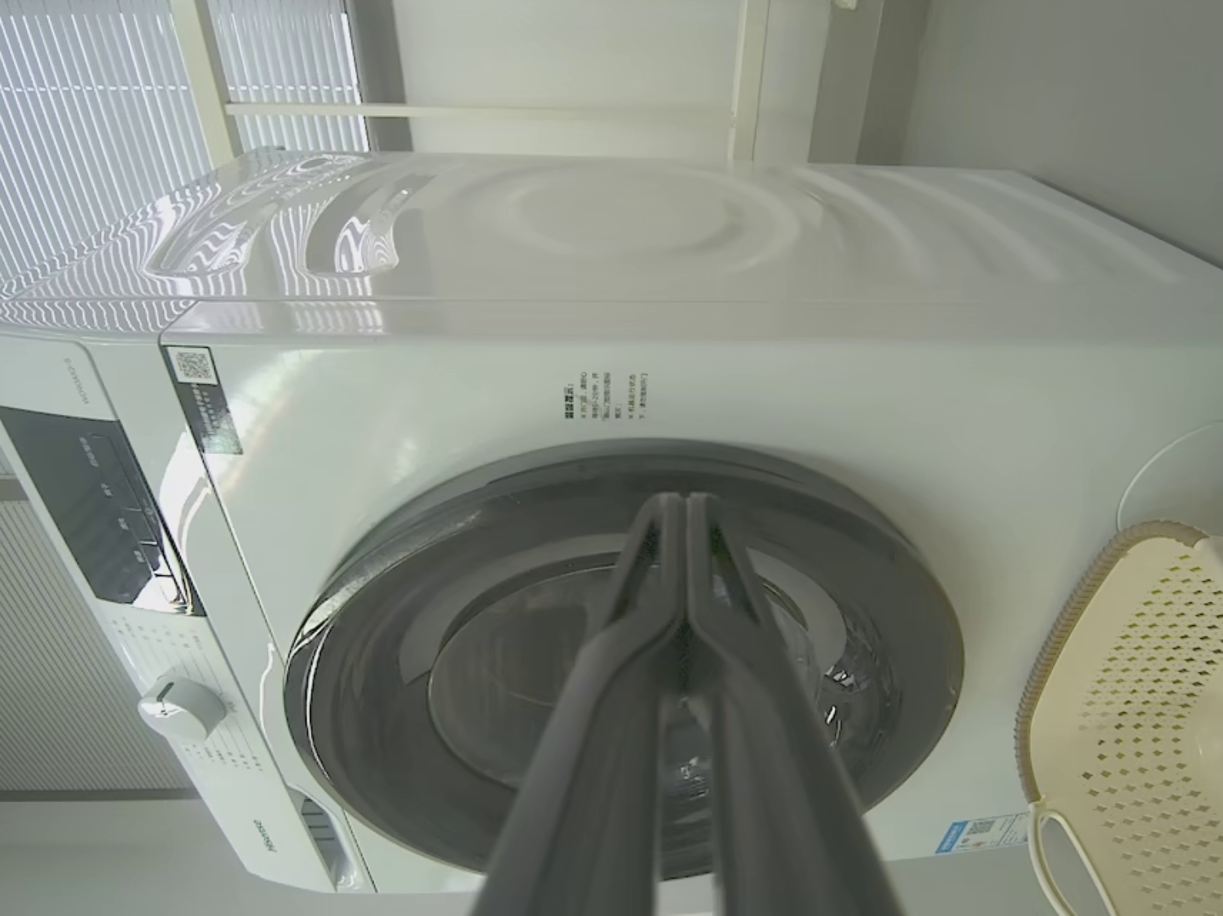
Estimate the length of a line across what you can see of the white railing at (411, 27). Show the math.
Real size ≈ 91.4 cm
Edges: (176, 27), (767, 27)
Size in the image = 767 - 176 = 591 px
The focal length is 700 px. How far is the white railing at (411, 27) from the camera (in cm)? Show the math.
Distance from the camera = focal length * real size / size in the image = 700 * 91.4 / 591 = 108.3 cm
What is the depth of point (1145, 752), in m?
0.566
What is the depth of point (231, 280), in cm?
40.8
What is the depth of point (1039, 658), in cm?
54.9
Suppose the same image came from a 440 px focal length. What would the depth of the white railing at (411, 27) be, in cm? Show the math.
Distance from the camera = focal length * real size / size in the image = 440 * 91.4 / 591 = 68.0 cm
